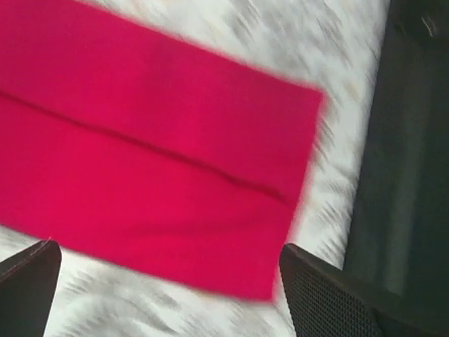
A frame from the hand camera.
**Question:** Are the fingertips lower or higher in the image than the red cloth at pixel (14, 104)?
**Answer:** The fingertips are lower in the image.

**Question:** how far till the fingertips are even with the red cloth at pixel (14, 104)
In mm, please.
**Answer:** Estimated 196 millimetres.

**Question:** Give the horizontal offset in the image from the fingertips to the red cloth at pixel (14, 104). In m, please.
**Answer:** Best guess: 0.132 metres left.

